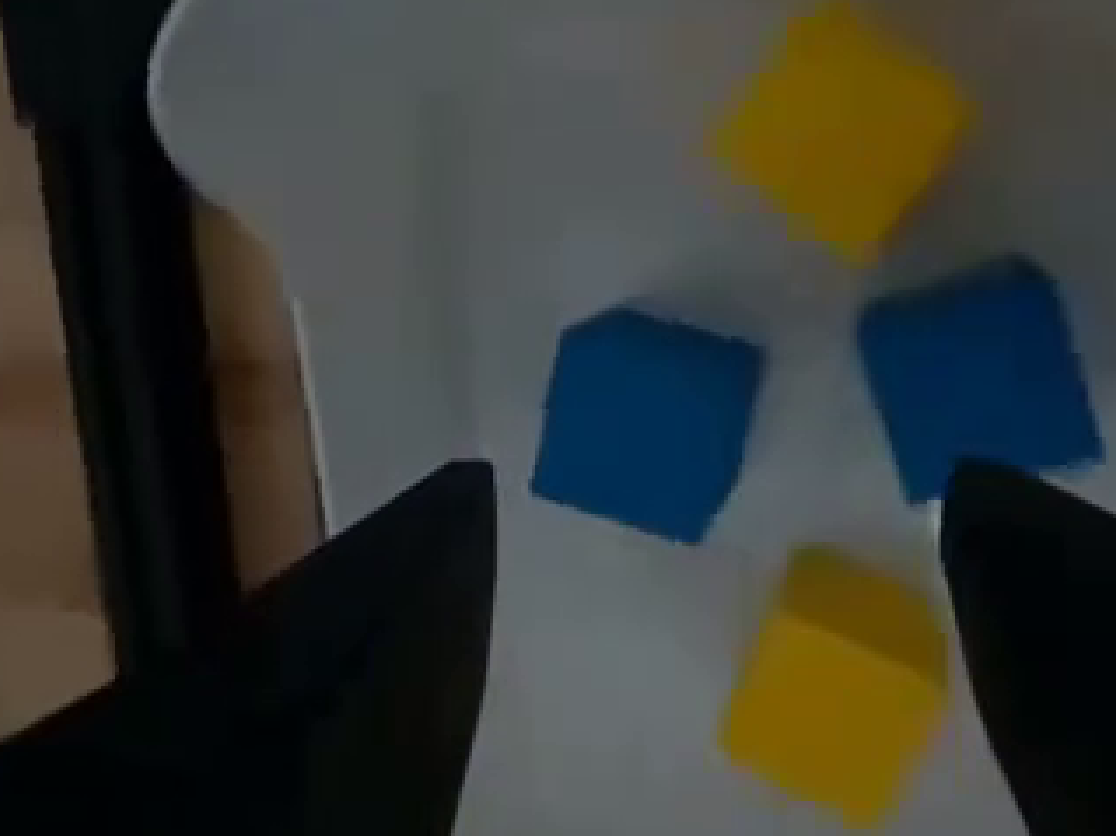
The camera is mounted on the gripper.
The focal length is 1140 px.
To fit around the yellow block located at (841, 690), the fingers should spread 3.1 cm.
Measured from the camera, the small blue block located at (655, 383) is 19.3 cm away.
